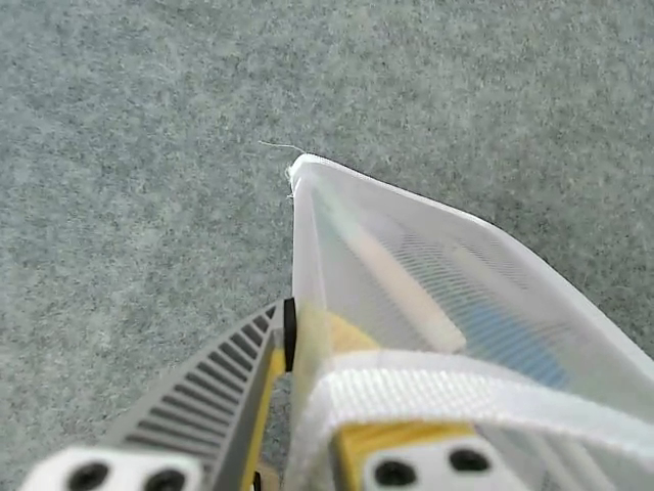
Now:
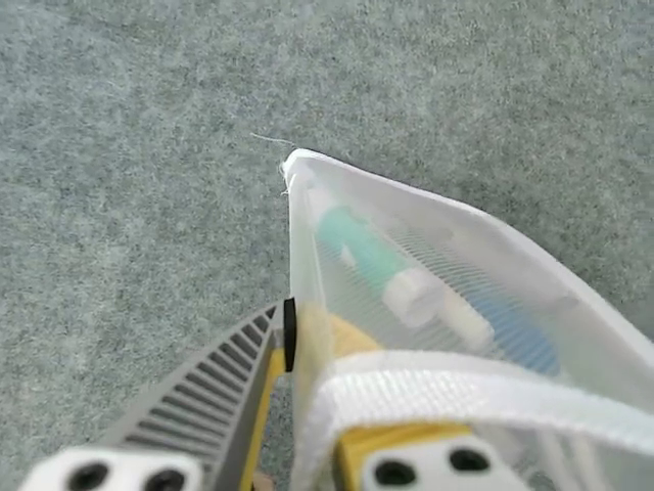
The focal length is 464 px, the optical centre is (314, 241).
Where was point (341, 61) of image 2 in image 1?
[391, 67]
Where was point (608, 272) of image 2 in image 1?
[632, 303]
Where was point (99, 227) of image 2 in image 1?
[136, 208]
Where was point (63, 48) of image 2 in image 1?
[119, 26]
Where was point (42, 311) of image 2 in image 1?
[72, 285]
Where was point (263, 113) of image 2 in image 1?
[308, 110]
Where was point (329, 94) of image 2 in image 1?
[375, 98]
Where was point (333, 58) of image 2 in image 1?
[383, 63]
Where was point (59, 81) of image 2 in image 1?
[112, 59]
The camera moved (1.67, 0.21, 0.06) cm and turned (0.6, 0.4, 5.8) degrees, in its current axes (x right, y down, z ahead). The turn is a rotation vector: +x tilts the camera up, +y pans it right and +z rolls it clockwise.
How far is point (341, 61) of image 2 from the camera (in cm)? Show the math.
Match in image 1: (391, 67)
Lens distortion: small
Corrected for the turn = (391, 67) rotated by (-0.6, -0.4, -5.8) degrees = (370, 66)
Shift in x = 370 - 341 = 29 px
Pixels from centre = 370 - 314 = 56 px
Depth = (focal length * move right - pixels from centre * move ahead) / shift = (464 * 1.67 - 56 * 0.06) / 29 = (774.88 - 3.36) / 29 = 771.52 / 29 = 26.6 cm
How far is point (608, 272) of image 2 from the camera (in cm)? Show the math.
Match in image 1: (632, 303)
Lens distortion: small
Corrected for the turn = (632, 303) rotated by (-0.6, -0.4, -5.8) degrees = (632, 275)
Shift in x = 632 - 608 = 24 px
Pixels from centre = 632 - 314 = 318 px
Depth = (focal length * move right - pixels from centre * move ahead) / shift = (464 * 1.67 - 318 * 0.06) / 24 = (774.88 - 19.08) / 24 = 755.8 / 24 = 31.5 cm
